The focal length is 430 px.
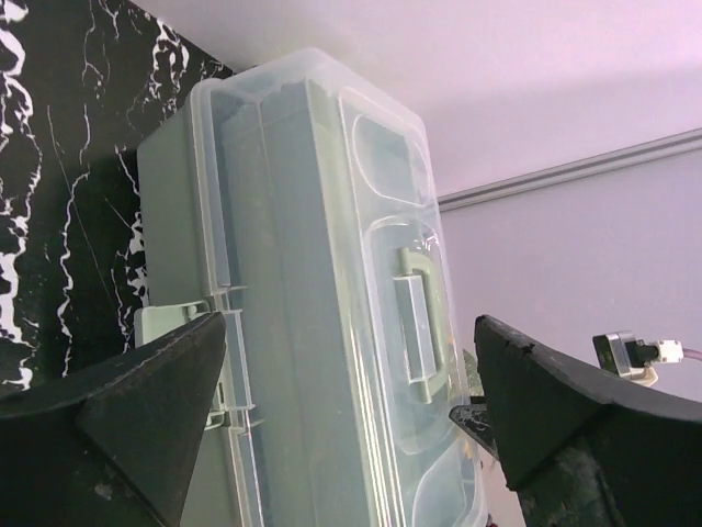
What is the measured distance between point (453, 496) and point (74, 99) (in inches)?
17.62

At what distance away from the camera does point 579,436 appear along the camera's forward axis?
80 mm

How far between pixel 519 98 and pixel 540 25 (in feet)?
0.461

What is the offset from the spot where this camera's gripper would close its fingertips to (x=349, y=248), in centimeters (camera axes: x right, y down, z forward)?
(0.0, -3.2, 13.7)

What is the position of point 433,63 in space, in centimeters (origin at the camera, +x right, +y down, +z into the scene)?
(10.0, -25.1, 52.2)

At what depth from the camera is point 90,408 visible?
0.073m

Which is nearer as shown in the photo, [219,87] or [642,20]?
[219,87]

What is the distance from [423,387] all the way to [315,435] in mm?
95

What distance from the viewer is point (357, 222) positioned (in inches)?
11.55

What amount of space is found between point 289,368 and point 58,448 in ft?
0.748

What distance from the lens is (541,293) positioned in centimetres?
83.3

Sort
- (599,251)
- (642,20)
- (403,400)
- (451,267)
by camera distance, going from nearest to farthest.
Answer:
(403,400) → (642,20) → (599,251) → (451,267)

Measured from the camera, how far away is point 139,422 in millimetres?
90

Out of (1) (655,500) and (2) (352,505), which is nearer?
(1) (655,500)

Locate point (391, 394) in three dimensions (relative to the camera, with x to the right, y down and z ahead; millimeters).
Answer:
(27, 88, 295)

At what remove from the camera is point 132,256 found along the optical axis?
370 millimetres

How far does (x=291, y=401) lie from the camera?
28.9 cm

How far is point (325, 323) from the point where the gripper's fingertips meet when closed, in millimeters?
133

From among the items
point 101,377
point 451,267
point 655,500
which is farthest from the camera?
point 451,267

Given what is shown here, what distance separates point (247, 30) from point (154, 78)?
0.372 ft

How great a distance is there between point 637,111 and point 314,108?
609mm

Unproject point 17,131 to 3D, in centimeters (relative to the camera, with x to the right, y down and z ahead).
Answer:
(-24.7, -10.0, 31.2)

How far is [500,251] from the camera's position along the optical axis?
34.88 inches

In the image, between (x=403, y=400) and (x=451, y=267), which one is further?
(x=451, y=267)

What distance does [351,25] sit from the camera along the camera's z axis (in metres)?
0.457

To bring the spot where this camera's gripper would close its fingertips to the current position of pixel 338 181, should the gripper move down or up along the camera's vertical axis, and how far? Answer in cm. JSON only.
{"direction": "up", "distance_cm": 7.7}

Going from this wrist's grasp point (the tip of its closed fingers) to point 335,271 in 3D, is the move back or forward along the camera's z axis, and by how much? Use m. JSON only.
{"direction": "forward", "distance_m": 0.129}
